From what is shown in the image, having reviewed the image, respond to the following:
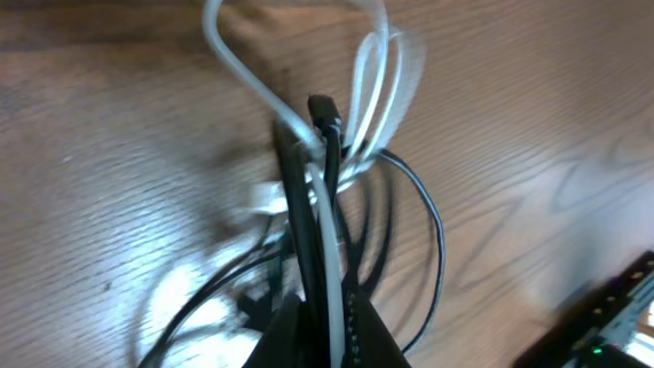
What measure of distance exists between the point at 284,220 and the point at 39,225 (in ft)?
0.382

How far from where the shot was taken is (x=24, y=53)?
0.474 feet

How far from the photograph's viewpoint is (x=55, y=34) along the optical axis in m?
0.148

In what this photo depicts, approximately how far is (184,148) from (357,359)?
0.147 meters

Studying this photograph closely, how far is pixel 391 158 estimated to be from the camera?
244mm

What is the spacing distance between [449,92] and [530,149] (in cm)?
11.5

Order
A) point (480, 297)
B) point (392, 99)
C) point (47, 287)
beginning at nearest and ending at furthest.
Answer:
point (47, 287), point (392, 99), point (480, 297)

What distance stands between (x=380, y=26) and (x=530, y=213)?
9.18 inches

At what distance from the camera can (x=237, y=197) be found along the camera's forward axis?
0.202 metres

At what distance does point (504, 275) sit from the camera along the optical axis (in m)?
0.346

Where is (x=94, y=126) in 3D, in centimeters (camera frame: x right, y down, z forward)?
(-10.2, -2.5, 16.2)

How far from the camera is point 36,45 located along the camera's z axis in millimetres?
145

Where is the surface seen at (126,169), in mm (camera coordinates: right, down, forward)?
(-93, -7, 172)

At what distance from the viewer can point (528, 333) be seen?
0.396 meters

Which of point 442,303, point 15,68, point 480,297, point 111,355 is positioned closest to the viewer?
point 15,68

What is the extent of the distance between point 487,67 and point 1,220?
29.5 cm

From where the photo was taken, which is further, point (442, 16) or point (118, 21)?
point (442, 16)

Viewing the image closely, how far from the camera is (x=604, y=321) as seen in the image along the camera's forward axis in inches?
16.87

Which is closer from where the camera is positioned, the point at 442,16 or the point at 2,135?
the point at 2,135

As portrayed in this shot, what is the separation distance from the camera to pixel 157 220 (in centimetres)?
18.4

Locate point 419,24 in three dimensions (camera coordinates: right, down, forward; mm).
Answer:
(58, -99, 231)

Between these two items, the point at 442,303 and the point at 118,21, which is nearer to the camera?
the point at 118,21

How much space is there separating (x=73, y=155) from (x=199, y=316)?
10.6 centimetres
